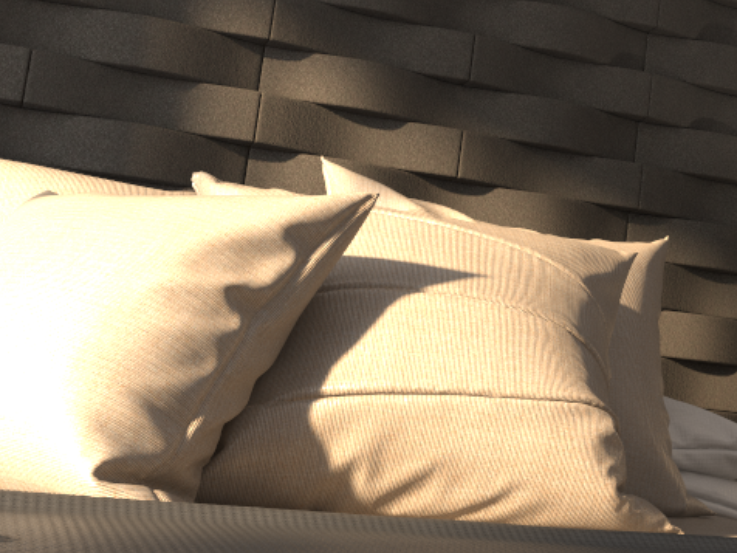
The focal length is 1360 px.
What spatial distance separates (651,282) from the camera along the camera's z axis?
7.25 ft

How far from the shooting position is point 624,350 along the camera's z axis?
206 cm

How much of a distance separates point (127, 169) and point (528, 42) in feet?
2.73

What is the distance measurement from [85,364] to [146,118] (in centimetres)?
124

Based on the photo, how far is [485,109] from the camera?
2778 millimetres

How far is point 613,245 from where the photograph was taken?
2.23 metres

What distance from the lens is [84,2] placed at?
8.45 feet

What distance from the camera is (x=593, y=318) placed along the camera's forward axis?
1.81 meters

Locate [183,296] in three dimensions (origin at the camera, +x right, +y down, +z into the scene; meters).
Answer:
(-0.19, 0.02, 1.51)

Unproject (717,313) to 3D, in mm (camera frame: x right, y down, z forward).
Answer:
(749, 84, 2883)

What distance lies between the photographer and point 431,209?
2173 mm

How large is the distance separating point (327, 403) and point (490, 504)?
23 centimetres

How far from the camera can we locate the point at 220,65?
265 cm

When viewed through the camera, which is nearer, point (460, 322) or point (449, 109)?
point (460, 322)

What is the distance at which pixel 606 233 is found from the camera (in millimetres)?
2829

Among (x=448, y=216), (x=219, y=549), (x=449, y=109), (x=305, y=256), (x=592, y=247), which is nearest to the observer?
(x=219, y=549)

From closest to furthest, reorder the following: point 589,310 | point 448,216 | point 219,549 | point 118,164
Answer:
point 219,549, point 589,310, point 448,216, point 118,164

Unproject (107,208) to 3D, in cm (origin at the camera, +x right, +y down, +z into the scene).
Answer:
(-29, -8, 163)

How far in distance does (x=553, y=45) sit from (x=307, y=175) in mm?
579

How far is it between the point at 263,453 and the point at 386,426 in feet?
0.45

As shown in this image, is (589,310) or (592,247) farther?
(592,247)

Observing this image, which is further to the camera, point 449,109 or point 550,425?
point 449,109

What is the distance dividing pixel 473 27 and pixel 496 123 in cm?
20
